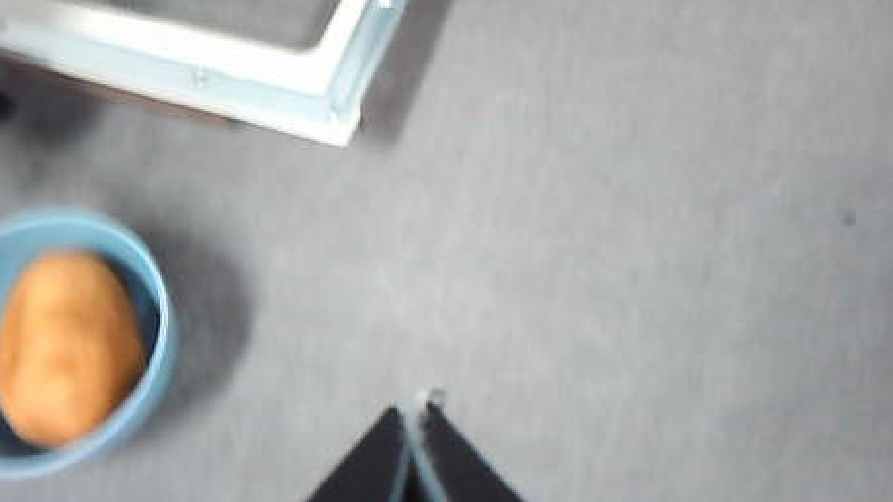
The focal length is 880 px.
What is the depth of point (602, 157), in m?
0.46
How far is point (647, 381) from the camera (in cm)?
41.2
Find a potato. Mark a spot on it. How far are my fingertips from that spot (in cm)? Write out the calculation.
Where the fingertips would meet: pixel (417, 426), depth ≈ 13.4 cm
Potato: pixel (71, 358), depth ≈ 38.8 cm
Forward = object depth - fingertip depth = 38.8 - 13.4 = 25.4 cm
Right of the fingertips ≈ -15.2 cm
Down from the fingertips ≈ 1.9 cm
Distance = √(forward² + right² + down²) = √(25.4² + (-15.2)² + 1.9²) = 29.7 cm
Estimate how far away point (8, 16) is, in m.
0.50
